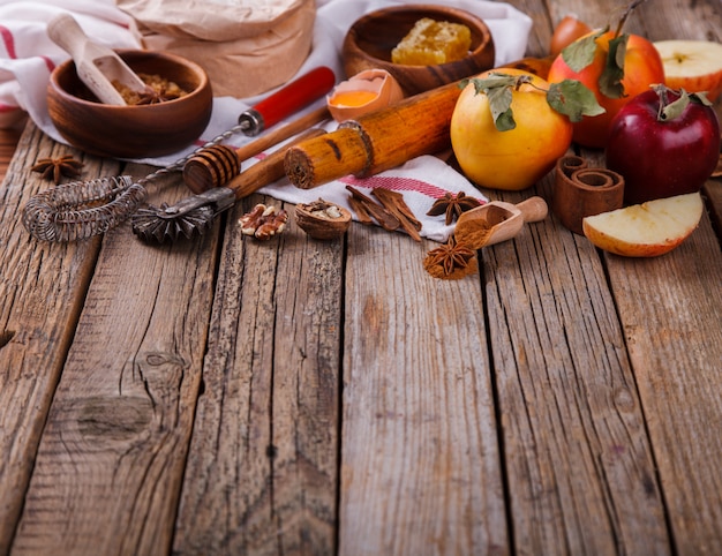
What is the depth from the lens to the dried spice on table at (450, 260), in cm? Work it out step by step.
Edge pixels: (423, 261), (477, 261)
Real size across the view: about 3.3 cm
Size in the image = 477 - 423 = 54 px
Focal length: about 1300 px
Depth = focal length * real size / size in the image = 1300 * 3.3 / 54 = 79.4 cm
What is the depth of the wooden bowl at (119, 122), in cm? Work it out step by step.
Edge pixels: (46, 101), (213, 101)
Real size across the view: about 11.2 cm
Size in the image = 213 - 46 = 167 px
Depth = focal length * real size / size in the image = 1300 * 11.2 / 167 = 87.2 cm
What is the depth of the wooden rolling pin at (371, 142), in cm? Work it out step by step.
Edge pixels: (285, 173), (453, 112)
Real size across the view: about 11.9 cm
Size in the image = sqrt((453 - 285)^2 + (173 - 112)^2) = 179 px
Depth = focal length * real size / size in the image = 1300 * 11.9 / 179 = 86.4 cm
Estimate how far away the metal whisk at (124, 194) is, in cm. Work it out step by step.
Edge pixels: (23, 224), (335, 82)
Real size across the view: about 22.2 cm
Size in the image = sqrt((335 - 23)^2 + (224 - 82)^2) = 343 px
Depth = focal length * real size / size in the image = 1300 * 22.2 / 343 = 84.1 cm
